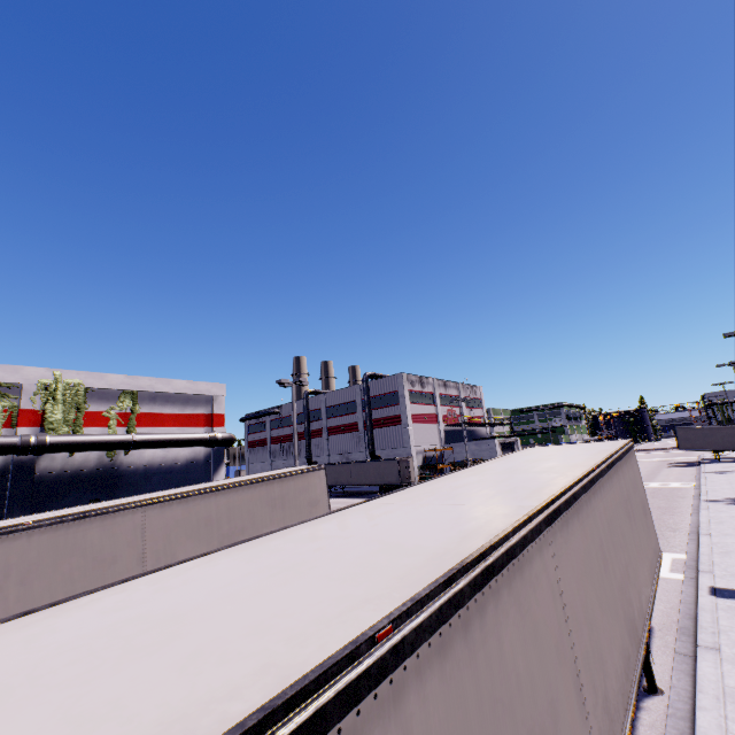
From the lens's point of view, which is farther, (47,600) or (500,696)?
(47,600)

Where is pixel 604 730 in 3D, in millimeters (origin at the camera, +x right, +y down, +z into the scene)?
(2438, 3736, 3777)

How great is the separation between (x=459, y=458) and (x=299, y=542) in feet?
169

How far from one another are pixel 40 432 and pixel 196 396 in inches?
360

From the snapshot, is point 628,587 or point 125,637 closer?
point 125,637

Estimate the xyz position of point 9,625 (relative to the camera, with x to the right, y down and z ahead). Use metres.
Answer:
(-2.55, 1.84, 2.62)

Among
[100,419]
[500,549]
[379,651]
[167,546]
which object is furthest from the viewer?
[100,419]

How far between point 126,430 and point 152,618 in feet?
85.7

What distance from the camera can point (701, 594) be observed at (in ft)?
30.7

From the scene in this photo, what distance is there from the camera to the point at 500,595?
2.82 meters

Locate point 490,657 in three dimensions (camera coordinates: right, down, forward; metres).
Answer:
(0.85, 2.01, 2.54)

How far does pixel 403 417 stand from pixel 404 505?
44913mm

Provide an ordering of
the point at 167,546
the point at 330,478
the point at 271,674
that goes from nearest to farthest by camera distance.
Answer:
the point at 271,674
the point at 167,546
the point at 330,478

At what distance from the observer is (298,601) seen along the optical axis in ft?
7.75

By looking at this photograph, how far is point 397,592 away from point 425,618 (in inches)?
9.3

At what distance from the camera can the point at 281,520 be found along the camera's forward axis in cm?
1493

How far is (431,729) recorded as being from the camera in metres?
1.97

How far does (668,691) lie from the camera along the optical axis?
6.42m

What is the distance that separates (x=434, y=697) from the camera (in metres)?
2.04

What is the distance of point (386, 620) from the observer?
6.27 feet

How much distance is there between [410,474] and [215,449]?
2077 centimetres

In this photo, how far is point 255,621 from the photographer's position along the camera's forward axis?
2.15 meters

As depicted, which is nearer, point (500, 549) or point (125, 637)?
point (125, 637)
